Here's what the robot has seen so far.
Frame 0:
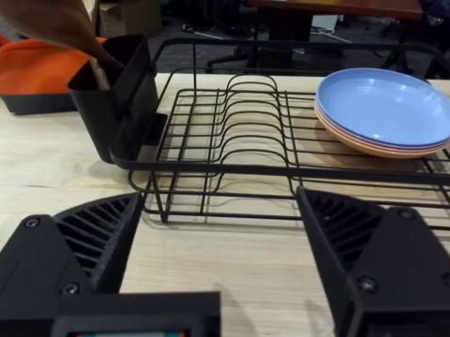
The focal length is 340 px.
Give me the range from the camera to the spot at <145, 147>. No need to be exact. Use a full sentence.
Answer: Measured from the camera, the spot at <145, 147> is 43cm away.
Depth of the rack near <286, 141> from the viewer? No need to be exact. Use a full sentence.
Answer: From where the picture was taken, the rack near <286, 141> is about 48cm away.
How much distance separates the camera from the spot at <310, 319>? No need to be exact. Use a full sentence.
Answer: Looking through the camera, the spot at <310, 319> is about 29cm away.
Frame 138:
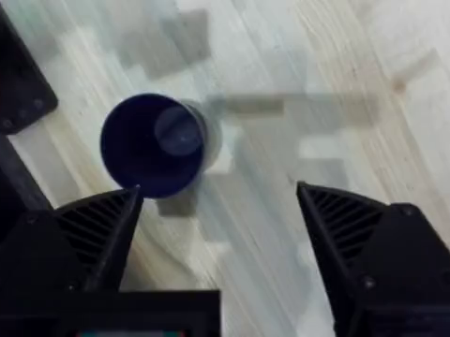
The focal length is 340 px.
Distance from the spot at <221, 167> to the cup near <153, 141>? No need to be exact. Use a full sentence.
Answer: The real-world distance between the cup near <153, 141> and the spot at <221, 167> is approximately 7cm.
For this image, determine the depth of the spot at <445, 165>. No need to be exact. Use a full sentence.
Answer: Looking through the camera, the spot at <445, 165> is about 33cm away.
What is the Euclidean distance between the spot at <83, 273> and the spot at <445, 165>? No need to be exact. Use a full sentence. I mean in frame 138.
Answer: The straight-line distance between the spot at <83, 273> and the spot at <445, 165> is 34cm.
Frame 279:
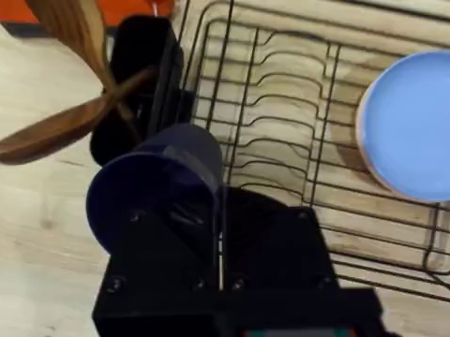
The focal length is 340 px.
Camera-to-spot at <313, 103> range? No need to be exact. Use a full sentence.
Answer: The spot at <313, 103> sits 46cm from the camera.
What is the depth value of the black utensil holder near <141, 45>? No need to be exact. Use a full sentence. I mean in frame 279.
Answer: The depth at the black utensil holder near <141, 45> is 38cm.
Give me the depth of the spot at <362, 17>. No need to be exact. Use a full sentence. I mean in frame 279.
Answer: The spot at <362, 17> lies at roughly 47cm from the camera.
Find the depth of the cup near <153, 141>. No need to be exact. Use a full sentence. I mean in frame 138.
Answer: The depth of the cup near <153, 141> is 34cm.
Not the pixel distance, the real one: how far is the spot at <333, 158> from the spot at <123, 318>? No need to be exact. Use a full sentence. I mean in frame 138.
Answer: In the real scene, the spot at <333, 158> and the spot at <123, 318> are separated by 28cm, point to point.
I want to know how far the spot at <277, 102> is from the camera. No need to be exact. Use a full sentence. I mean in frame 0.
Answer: Seen from the camera, the spot at <277, 102> lies at a depth of 55cm.
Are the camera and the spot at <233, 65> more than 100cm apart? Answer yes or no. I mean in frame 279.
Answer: no
